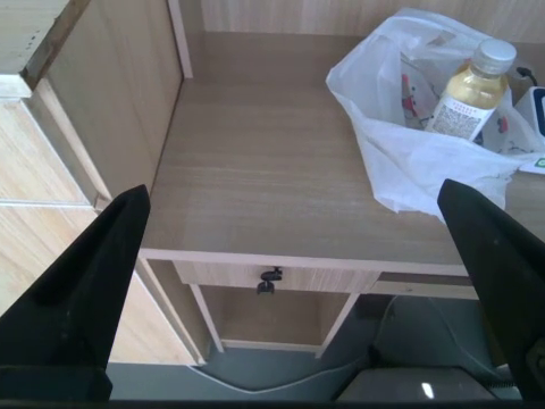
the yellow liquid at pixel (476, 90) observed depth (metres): 0.408
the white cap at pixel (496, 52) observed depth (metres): 0.385
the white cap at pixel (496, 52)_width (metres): 0.037
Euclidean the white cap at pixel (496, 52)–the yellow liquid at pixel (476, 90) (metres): 0.040
